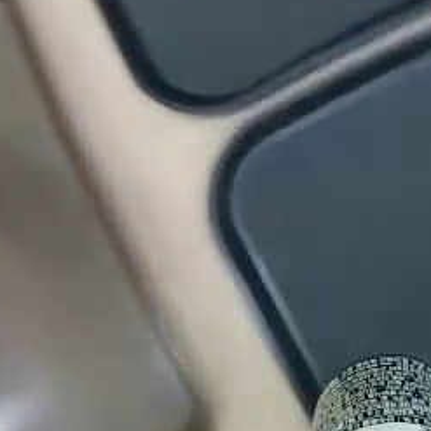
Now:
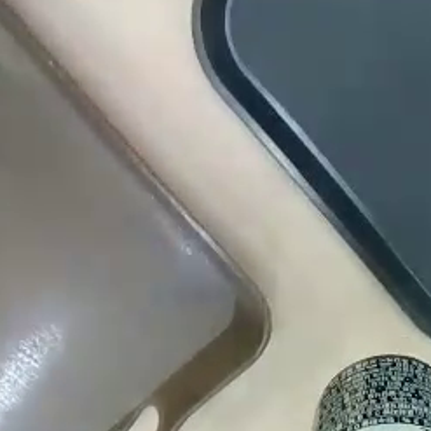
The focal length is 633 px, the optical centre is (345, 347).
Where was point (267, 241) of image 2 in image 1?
[227, 371]
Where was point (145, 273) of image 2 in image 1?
[124, 372]
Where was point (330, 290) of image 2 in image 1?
[269, 422]
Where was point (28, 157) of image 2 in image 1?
[52, 252]
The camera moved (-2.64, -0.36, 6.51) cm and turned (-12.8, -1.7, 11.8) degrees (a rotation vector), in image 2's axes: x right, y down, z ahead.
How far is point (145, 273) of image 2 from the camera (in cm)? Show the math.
Same point in image 1: (124, 372)
Lens distortion: too large to triangulate
Depth ≈ 33.2 cm
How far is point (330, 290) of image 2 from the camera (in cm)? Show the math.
Same point in image 1: (269, 422)
Lens distortion: small
Corrected for the turn = (269, 422) rotated by (12.8, 1.7, -11.8) degrees = (290, 293)
Disparity in x = 290 - 330 = -40 px
Pixels from centre = 290 - 345 = -55 px
Depth = (focal length × move right - pixels from centre × move ahead) / disparity = (633 × (-2.64) - (-55) × 6.51) / (-40) = (-1671.12 - (-358.05)) / (-40) = -1313.07 / (-40) = 32.8 cm
